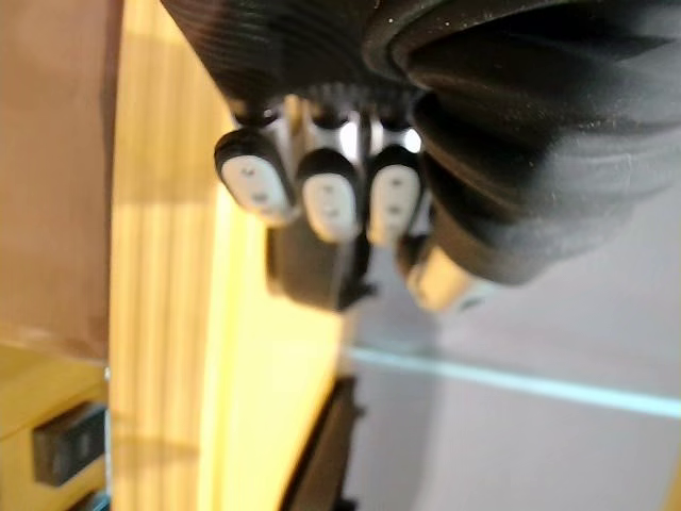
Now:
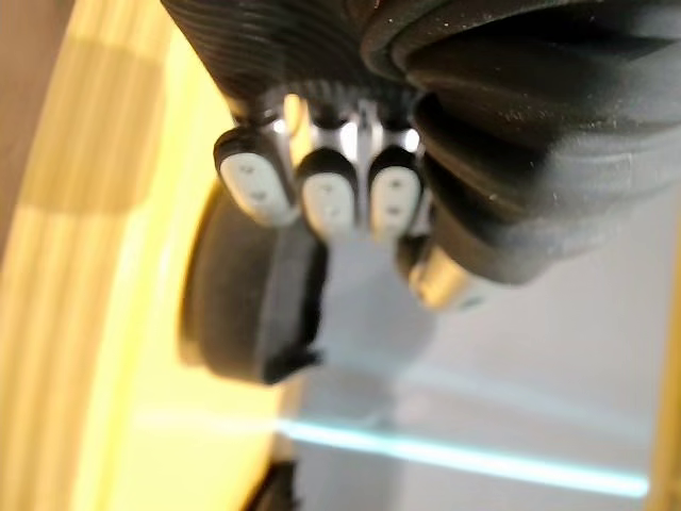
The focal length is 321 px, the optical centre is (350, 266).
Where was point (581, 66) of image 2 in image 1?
on the gripper
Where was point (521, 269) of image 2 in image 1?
on the gripper
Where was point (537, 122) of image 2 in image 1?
on the gripper
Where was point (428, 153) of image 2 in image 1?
on the gripper
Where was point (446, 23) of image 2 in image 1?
on the gripper
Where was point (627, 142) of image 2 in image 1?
on the gripper
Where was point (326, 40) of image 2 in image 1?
on the gripper
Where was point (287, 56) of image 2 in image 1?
on the gripper
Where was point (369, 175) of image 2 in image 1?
on the gripper
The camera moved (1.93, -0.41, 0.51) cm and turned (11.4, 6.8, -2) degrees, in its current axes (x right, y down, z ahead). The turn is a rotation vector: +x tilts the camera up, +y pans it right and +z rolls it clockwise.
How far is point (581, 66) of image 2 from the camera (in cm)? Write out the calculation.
Same point in image 1: it moves with the camera, so can't triangulate
Estimated depth: about 4.6 cm
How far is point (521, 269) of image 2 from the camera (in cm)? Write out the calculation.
Same point in image 1: it moves with the camera, so can't triangulate
Estimated depth: about 7.4 cm
